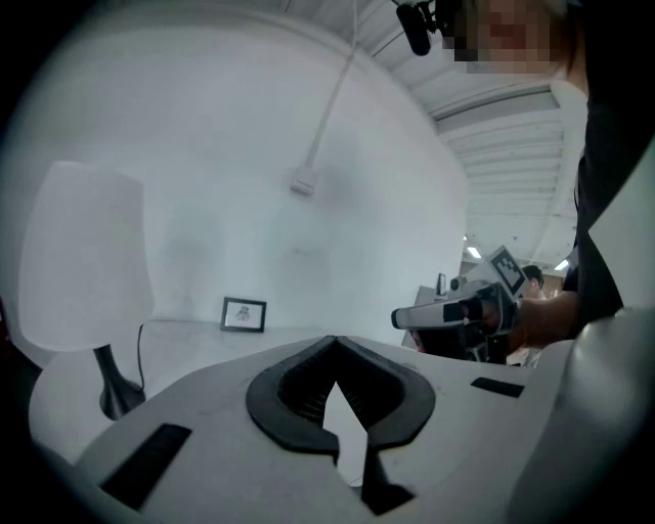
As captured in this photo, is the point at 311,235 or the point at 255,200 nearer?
the point at 255,200

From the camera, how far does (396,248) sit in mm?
874

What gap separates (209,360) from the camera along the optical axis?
0.300m

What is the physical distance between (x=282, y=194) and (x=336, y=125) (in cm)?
43.8

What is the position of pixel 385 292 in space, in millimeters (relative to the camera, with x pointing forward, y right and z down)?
(877, 326, 184)

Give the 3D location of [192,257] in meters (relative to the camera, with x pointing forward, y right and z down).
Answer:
(0.417, -0.456, -0.012)

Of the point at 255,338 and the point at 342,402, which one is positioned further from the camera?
the point at 255,338

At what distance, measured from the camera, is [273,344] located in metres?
0.470

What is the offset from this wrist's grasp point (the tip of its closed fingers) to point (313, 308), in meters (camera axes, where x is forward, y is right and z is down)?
(0.550, -0.080, 0.155)

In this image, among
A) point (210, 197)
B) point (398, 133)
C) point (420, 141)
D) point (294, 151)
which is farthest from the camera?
point (420, 141)

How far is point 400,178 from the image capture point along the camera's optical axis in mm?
824

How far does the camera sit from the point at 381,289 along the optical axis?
33.66 inches

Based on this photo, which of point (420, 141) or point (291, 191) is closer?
point (291, 191)

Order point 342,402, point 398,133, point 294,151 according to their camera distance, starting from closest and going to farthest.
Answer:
point 342,402
point 294,151
point 398,133

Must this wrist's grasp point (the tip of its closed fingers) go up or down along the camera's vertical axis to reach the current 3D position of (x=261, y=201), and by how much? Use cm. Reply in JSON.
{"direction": "up", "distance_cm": 26.7}

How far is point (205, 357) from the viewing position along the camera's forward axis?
11.95 inches

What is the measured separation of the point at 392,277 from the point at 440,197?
2.873 feet

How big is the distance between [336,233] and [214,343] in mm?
602

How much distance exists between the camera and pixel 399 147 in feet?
2.603

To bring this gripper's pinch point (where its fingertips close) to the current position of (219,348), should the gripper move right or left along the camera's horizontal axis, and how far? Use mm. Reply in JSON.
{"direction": "left", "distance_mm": 329}

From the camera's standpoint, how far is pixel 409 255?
3.126ft

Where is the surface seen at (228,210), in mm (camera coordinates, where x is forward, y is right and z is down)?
(457, -343, -172)

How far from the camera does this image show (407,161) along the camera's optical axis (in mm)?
841

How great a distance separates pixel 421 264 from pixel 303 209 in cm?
92.4

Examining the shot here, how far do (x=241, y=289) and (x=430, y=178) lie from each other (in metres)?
1.403

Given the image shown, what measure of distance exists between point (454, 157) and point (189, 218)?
7.489ft

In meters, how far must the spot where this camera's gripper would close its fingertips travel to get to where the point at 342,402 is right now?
0.342
